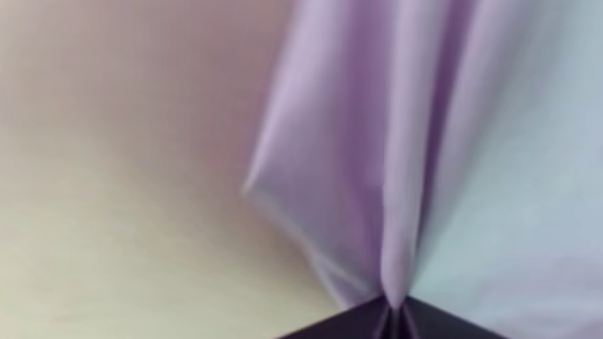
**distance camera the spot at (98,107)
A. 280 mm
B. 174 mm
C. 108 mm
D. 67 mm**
C.

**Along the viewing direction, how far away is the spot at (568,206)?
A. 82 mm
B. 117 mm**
B.

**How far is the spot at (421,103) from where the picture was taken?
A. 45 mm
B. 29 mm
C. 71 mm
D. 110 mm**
D.

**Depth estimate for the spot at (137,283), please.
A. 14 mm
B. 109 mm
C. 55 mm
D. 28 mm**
B.

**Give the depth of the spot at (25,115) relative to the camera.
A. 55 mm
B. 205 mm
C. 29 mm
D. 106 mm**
D.

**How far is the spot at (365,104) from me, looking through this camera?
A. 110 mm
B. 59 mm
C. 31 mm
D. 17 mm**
A.

